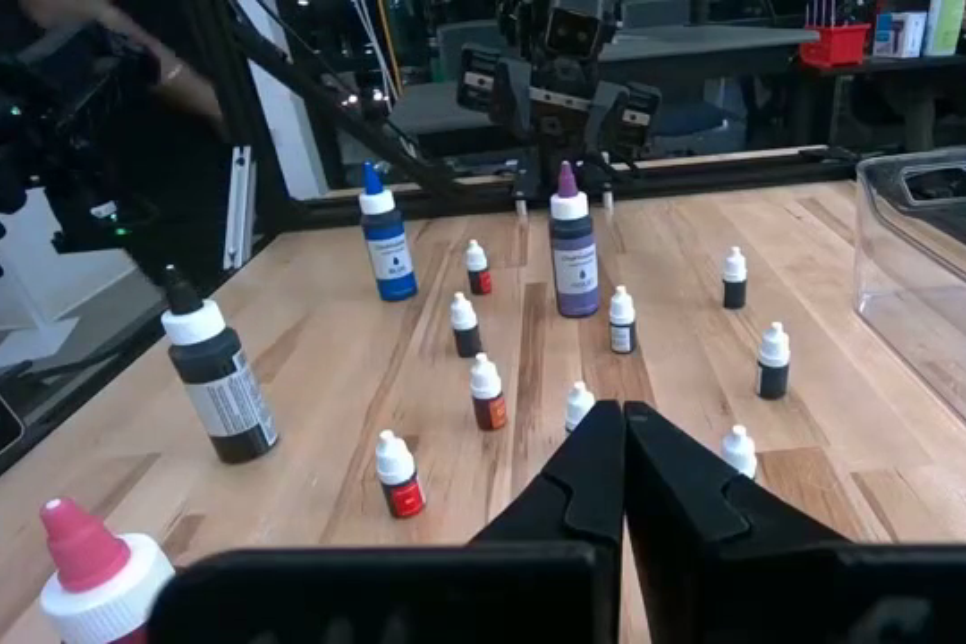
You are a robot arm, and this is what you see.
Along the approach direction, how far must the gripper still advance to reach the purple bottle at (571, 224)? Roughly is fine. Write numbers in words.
Thirty-four centimetres
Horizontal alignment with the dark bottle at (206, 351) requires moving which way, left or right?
Left
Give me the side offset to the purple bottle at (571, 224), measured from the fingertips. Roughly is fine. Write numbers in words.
One centimetre left
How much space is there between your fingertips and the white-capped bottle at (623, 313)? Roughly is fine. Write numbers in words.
Twenty-nine centimetres
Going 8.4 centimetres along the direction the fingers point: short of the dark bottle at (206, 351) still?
Yes
